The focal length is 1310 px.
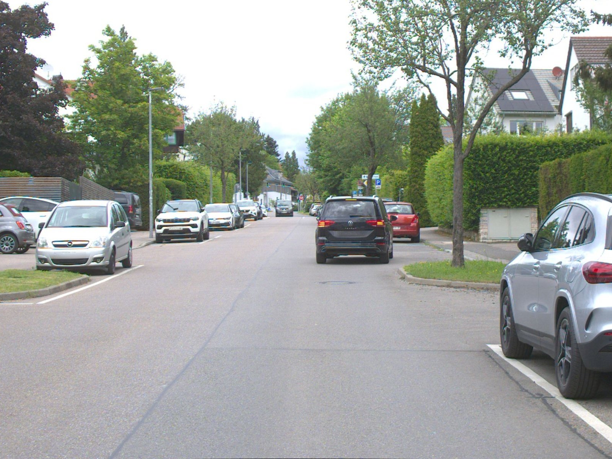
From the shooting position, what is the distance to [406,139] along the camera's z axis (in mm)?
79082

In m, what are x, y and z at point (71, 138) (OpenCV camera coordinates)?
(-11.88, -4.59, 66.26)

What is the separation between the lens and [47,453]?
810 cm

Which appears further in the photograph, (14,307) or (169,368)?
(14,307)

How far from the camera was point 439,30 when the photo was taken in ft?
76.4

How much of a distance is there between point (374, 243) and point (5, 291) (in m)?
11.4

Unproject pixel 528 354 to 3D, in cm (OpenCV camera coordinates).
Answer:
(215, 119, 1267)

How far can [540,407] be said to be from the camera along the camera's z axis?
9957mm

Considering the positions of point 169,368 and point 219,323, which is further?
point 219,323

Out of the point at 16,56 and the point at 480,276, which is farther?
the point at 16,56

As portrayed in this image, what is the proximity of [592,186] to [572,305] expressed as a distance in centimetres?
1639

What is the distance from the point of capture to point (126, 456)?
26.1 feet

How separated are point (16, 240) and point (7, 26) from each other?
94.6 feet

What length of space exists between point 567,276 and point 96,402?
3836 millimetres

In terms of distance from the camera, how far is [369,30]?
2316 cm

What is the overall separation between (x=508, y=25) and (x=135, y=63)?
47565mm

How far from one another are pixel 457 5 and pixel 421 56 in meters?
1.52

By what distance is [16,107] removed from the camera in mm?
64200

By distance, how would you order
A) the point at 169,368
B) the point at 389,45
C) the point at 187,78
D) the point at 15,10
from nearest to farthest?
the point at 169,368, the point at 389,45, the point at 15,10, the point at 187,78

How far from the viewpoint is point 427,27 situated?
24772 mm

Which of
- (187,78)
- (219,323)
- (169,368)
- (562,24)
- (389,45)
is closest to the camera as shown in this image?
(169,368)

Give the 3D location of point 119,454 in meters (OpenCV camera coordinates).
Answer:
(-1.15, 1.38, 8.09)

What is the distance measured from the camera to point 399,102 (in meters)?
79.6
